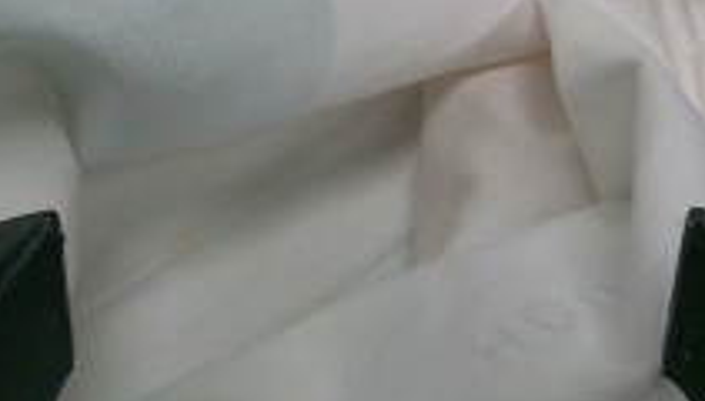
Q: Estimate, in the real 3D scene, the distance from the spot at (355,299) to the spot at (562,41). A rough figure will do.
A: roughly 3 inches
Q: So which is further, the spot at (309,399) or the spot at (355,222)?
A: the spot at (355,222)
Q: how far away is the rumpled white cloth seen at (258,51) from the camera in this shot
A rough figure will do.
A: roughly 6 inches
